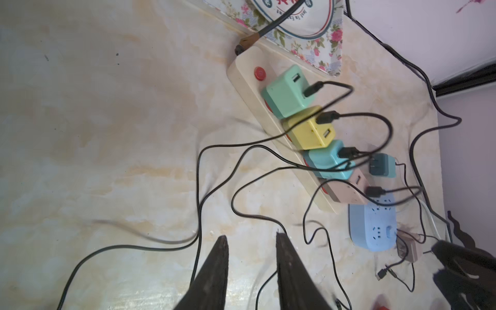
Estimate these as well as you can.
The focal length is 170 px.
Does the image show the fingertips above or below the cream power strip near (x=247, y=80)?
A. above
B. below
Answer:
B
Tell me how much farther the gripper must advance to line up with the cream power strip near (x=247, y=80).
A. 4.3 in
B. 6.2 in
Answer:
B
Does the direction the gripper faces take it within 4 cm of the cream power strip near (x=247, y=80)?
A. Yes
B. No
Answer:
B
